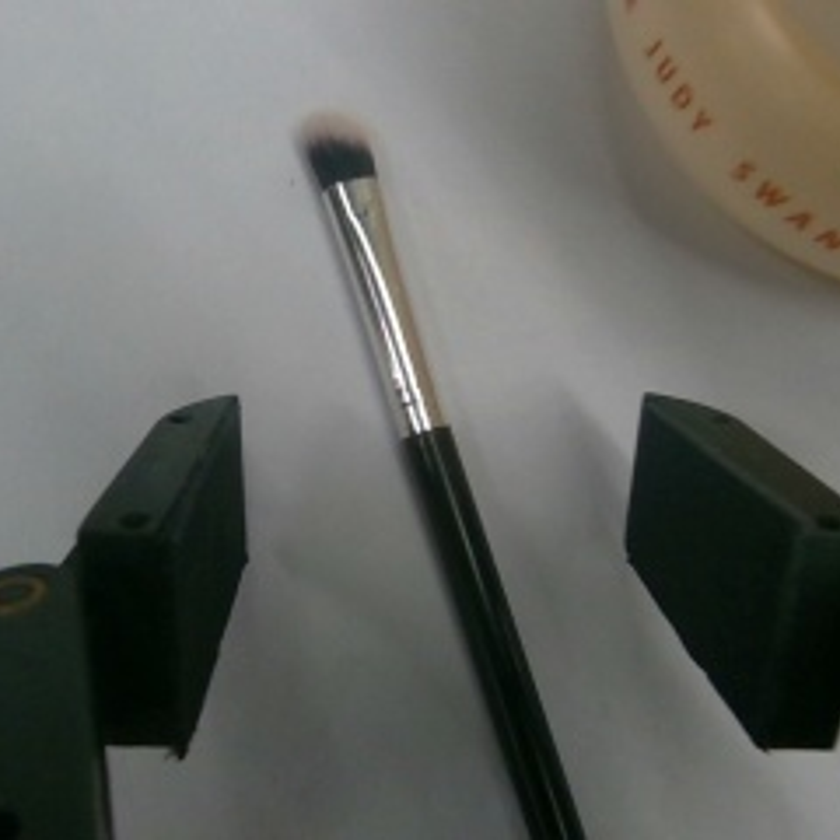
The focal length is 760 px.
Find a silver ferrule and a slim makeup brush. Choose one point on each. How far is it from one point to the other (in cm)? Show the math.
Silver ferrule: at (351, 201), depth ≈ 12.2 cm
Slim makeup brush: at (337, 148), depth ≈ 12.3 cm
Offset across the image ≈ 0.9 cm
Depth offset = 12.3 − 12.2 = 0.1 cm
Total distance = √(offset across the image² + depth offset²) = √(0.9² + 0.1²) = 0.9 cm
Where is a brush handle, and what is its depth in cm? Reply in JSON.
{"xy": [488, 621], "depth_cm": 11.1}
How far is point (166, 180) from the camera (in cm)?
12.4
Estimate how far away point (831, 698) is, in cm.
7.0
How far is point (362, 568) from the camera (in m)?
0.116
